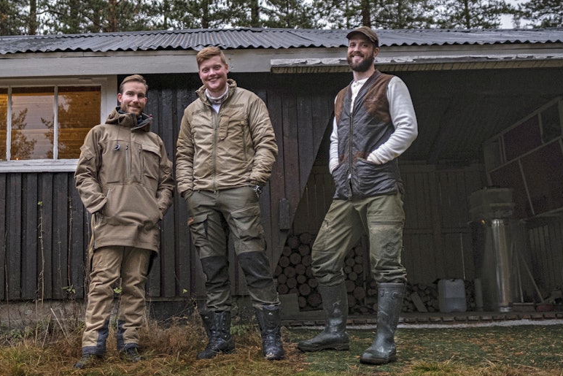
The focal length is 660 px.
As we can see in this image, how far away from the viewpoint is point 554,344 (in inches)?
185

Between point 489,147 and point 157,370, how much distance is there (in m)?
7.78

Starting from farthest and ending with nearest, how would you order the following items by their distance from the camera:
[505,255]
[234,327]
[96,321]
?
[505,255] → [234,327] → [96,321]

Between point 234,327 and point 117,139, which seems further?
point 234,327

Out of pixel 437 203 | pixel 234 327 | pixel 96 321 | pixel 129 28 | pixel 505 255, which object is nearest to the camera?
pixel 96 321

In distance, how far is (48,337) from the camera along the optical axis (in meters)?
5.14

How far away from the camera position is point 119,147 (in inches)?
165

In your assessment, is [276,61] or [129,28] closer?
[276,61]

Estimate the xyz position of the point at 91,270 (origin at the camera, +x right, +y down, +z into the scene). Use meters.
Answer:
(-1.32, 0.57, 4.46)

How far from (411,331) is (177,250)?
2.12 meters

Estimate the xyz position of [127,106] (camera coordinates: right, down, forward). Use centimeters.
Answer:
(-103, -55, 434)

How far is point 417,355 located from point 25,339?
8.87 ft

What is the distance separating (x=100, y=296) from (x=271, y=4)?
13140mm

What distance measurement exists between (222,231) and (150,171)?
2.06 ft

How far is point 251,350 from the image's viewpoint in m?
4.16

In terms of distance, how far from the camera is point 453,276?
32.9 feet

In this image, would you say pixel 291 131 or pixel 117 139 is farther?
pixel 291 131

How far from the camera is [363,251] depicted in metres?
9.79

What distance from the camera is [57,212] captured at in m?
5.67

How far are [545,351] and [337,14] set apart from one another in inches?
511

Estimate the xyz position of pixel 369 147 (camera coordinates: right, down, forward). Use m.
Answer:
(0.52, -0.24, 4.00)

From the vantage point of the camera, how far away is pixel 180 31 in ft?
25.6

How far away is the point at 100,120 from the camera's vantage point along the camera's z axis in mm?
5879
